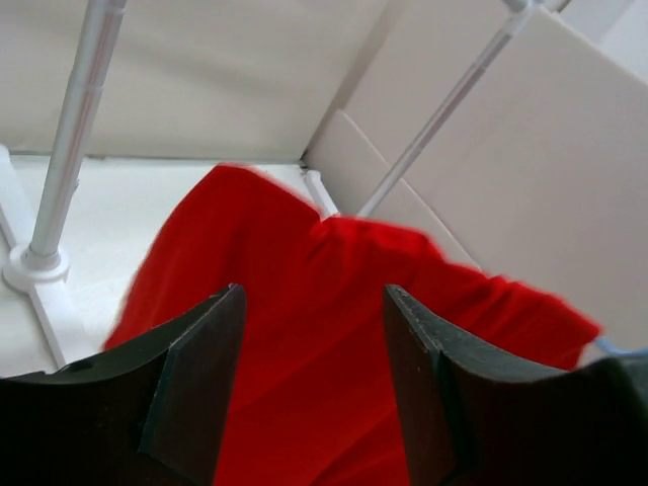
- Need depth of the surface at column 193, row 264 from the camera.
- Looks like 20.6 centimetres.
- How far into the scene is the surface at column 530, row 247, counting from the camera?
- Roughly 70.3 centimetres.
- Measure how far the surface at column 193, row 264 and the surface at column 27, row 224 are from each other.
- Looks like 37.2 centimetres.
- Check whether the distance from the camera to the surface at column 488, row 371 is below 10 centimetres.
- yes
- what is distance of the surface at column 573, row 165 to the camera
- Approximately 64.2 centimetres.
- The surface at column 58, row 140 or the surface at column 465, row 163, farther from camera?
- The surface at column 465, row 163 sits farther back.
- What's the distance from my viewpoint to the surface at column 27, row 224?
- Estimated at 45.3 centimetres.
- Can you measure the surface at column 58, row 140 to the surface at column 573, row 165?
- Approximately 70.4 centimetres.
